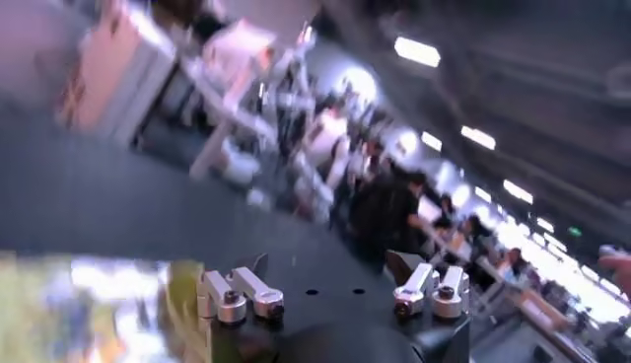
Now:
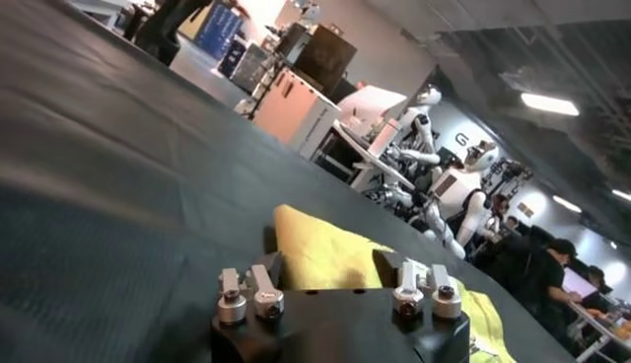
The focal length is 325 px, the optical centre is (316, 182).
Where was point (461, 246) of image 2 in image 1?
[331, 190]
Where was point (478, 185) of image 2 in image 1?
[344, 132]
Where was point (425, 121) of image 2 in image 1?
[299, 67]
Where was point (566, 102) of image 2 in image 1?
[430, 50]
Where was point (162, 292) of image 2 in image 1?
out of view
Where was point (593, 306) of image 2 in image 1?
[439, 224]
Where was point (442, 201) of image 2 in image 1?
[311, 149]
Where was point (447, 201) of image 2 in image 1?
[316, 149]
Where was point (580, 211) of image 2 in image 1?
[440, 147]
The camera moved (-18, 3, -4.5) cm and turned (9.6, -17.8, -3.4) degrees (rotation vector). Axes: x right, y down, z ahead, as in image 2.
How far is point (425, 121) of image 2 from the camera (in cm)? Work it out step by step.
Same point in image 1: (299, 67)
Lens distortion: small
Without the rotation = (299, 67) rotated by (-9.6, 17.8, 3.4) degrees = (406, 125)
Shift in x = 406 - 425 = -19 px
Pixels from centre = 406 - 316 = 90 px
Depth = (focal length * move right - pixels from centre * move ahead) / shift = (325 * (-18) - 90 * (-4.5)) / (-19) = (-5850 - (-405)) / (-19) = -5445 / (-19) = 286.6 cm
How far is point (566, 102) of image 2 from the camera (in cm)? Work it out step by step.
Same point in image 1: (430, 50)
Lens distortion: small
Without the rotation = (430, 50) rotated by (-9.6, 17.8, 3.4) degrees = (559, 104)
Shift in x = 559 - 566 = -7 px, too small to triangulate
Depth ≈ 537.1 cm
